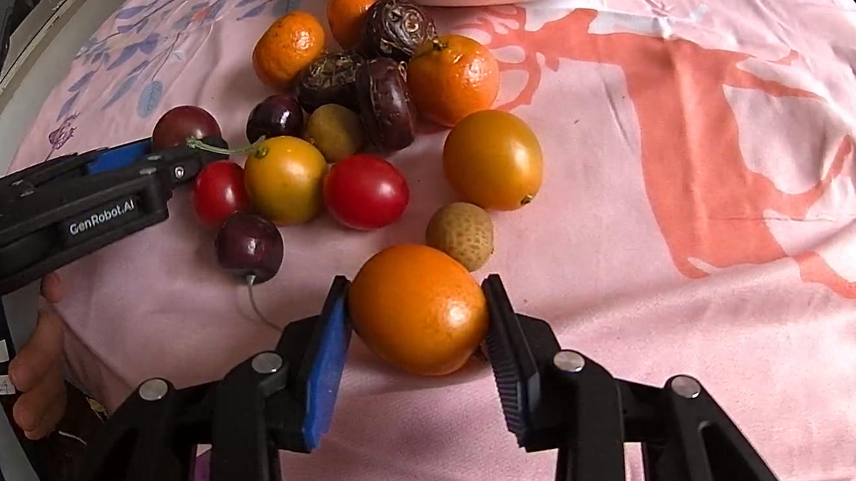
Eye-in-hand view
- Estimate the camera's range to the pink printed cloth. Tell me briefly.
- 127 millimetres, roughly.
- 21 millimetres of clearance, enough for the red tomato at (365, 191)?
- No.
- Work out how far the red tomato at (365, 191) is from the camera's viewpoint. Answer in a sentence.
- Its depth is about 145 millimetres.
